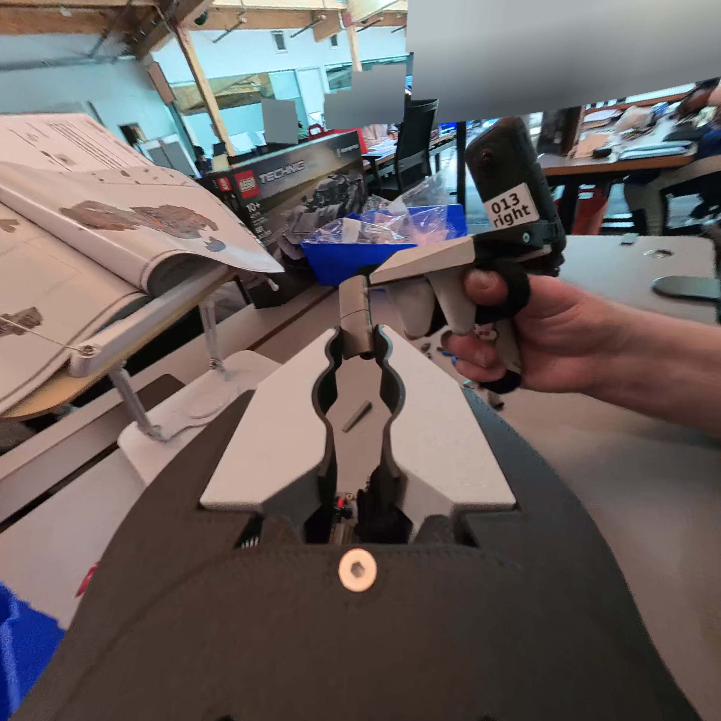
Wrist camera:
I want the depth gap: how far behind pixel (674,338) is pixel (100,507) in mm?
135 millimetres, approximately.
How far apart, point to point, are pixel (264,219) and pixel (214,358) in mm?
approx 290 millimetres
Is pixel (264,219) nearer than 1000 millimetres to the camera or not?
Yes.
Let me know the depth of pixel (696,453). Give it in mm.
That's 262 millimetres.
need distance pixel (674,338) to pixel (23,103)
Give it in mm.
It comes to 8147 millimetres.
